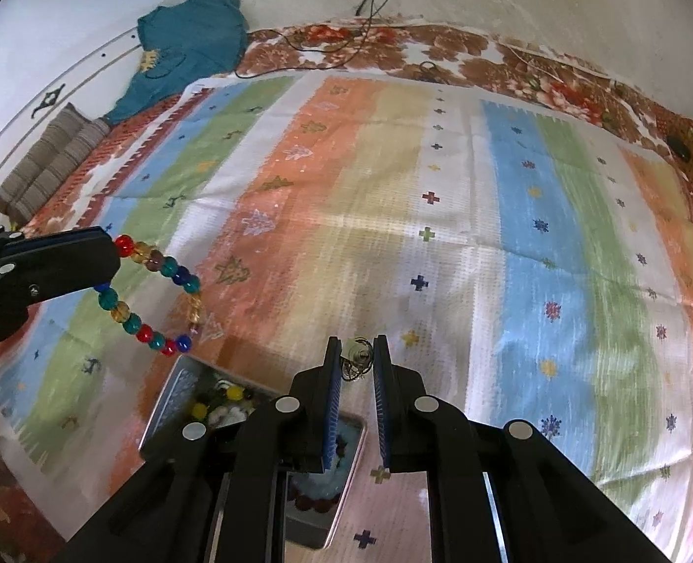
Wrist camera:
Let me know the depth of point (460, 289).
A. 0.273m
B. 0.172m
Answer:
A.
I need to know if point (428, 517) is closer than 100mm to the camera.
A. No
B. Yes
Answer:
A.
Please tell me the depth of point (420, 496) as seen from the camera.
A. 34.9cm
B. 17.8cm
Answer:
B.
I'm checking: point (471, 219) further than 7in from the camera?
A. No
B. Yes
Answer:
B.
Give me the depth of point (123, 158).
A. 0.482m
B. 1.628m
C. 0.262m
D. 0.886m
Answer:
A.
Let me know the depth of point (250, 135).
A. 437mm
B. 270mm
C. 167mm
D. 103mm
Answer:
A.
